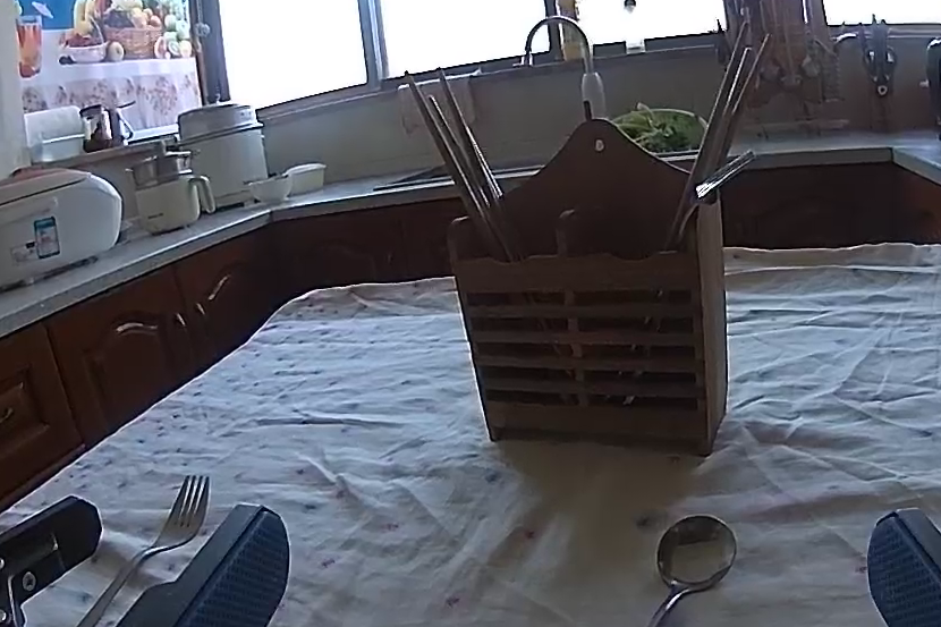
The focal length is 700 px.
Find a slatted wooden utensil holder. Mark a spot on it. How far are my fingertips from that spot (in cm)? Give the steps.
Where the fingertips would meet: pixel (579, 500), depth ≈ 12.9 cm
Slatted wooden utensil holder: pixel (600, 335), depth ≈ 38.5 cm
Ahead = object depth − fingertip depth = 38.5 − 12.9 = 25.6 cm
Right of the fingertips ≈ 1.4 cm
Down from the fingertips ≈ -2.2 cm
Total distance = √(ahead² + right² + down²) = √(25.6² + 1.4² + (-2.2)²) = 25.7 cm
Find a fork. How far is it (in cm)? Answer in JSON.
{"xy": [184, 519], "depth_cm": 35.6}
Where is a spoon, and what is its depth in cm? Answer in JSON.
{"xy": [694, 560], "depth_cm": 27.8}
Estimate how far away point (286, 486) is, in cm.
39.1
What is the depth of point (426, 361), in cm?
57.5
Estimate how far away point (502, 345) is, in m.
0.411
